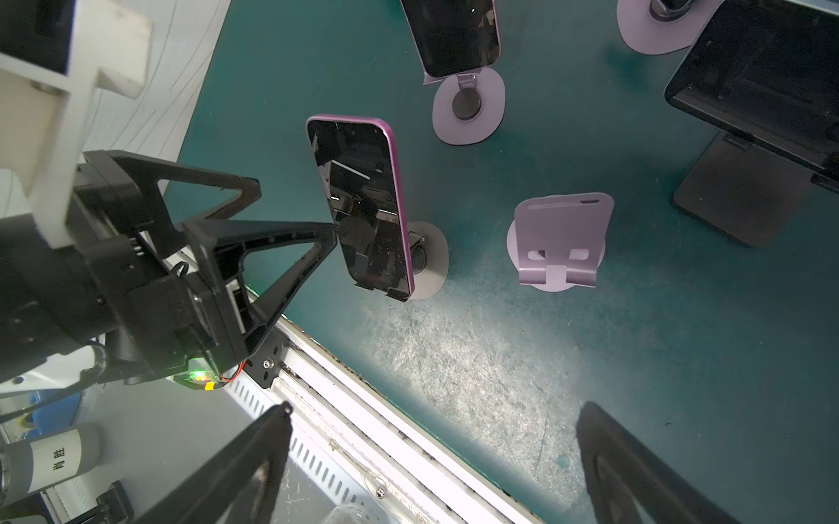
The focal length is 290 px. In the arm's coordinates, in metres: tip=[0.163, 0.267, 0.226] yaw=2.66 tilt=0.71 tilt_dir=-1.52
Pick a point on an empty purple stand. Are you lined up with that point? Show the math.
Empty purple stand: at (560, 240)
Where the gripper would land if lowered vertically: (517, 334)
Gap right in the picture ≈ 0.042 m
Gap up in the picture ≈ 0.073 m
Picture right, in the arm's axes = (cos(yaw), sin(yaw)) = (cos(2.66), sin(2.66)) = (-0.886, 0.463)
Picture up, in the arm's axes = (-sin(yaw), cos(yaw)) = (-0.463, -0.886)
Move = gap right × picture right + gap up × picture up = 0.042 × (-0.886, 0.463) + 0.073 × (-0.463, -0.886) = (-0.071, -0.045) m
New position = tip + move = (0.163, 0.267) + (-0.071, -0.045) = (0.092, 0.222) m
Distance to move = √((-0.071)² + (-0.045)²) = 0.084 m
Lined up (within 0.02 m)? 0.084 ≥ 0.02, so no
